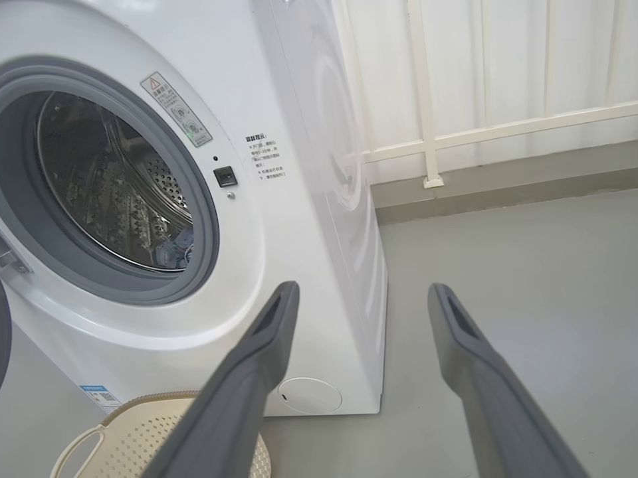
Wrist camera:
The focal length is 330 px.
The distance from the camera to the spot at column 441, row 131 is 99.4 centimeters.
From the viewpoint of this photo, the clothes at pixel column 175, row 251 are 67.7 centimeters away.
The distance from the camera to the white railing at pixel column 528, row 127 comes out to 92.6 centimeters.
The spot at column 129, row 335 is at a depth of 54.4 centimeters.
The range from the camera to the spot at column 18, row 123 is 42.3 centimeters.
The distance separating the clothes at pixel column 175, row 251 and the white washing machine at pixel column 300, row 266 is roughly 38.5 centimeters.
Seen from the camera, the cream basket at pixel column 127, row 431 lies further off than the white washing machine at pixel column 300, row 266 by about 16.1 centimeters.
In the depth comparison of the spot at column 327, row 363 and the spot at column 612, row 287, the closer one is the spot at column 327, row 363.
